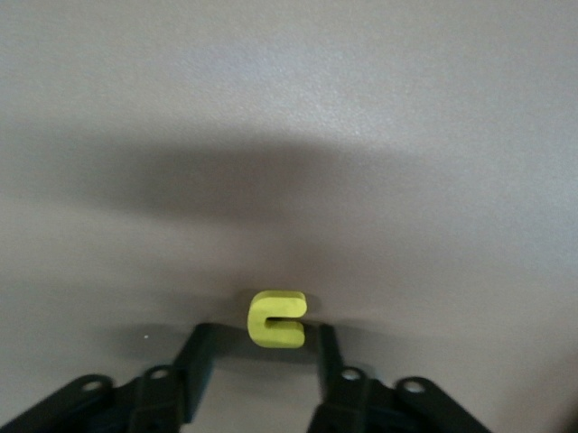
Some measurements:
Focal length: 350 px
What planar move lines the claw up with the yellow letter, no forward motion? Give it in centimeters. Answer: Right 0.6 centimeters, up 1.3 centimeters.
